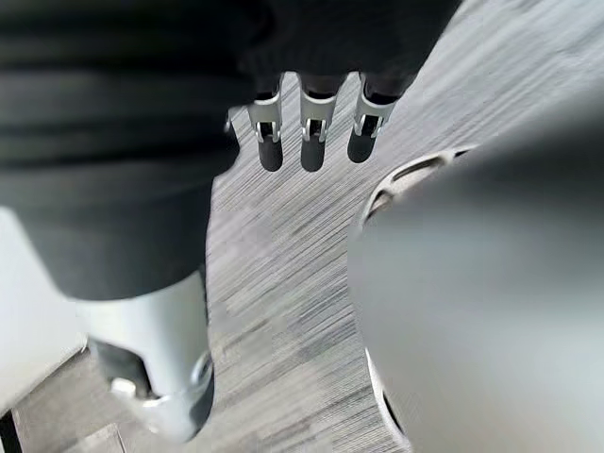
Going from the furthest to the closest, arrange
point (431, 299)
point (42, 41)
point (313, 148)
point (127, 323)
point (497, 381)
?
1. point (313, 148)
2. point (431, 299)
3. point (497, 381)
4. point (127, 323)
5. point (42, 41)

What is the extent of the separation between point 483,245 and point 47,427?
122.8 centimetres

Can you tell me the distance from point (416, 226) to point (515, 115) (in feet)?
1.689

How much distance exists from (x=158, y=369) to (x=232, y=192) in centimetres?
64.5

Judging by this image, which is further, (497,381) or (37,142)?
(497,381)

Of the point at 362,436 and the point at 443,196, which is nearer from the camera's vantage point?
the point at 443,196

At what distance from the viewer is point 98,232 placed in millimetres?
56

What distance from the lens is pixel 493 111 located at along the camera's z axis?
0.496 meters

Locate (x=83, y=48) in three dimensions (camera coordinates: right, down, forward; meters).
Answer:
(-0.031, -0.028, 0.041)

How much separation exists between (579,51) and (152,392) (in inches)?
28.44

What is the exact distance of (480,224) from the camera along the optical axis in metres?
0.109

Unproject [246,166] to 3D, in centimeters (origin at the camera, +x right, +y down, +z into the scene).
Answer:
(-11.4, -17.0, 68.4)

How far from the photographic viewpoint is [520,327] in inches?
3.58

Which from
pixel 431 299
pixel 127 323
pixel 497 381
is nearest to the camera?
pixel 127 323

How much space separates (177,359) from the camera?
7.7cm

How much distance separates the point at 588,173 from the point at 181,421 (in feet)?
0.499

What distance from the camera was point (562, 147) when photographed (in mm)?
108

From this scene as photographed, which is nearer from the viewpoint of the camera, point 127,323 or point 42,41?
point 42,41

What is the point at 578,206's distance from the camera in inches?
3.47

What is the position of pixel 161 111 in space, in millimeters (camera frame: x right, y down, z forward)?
(-23, -22, 49)

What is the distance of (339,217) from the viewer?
58.8 cm

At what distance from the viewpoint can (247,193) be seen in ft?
2.224

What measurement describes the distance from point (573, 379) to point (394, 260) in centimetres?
7.6
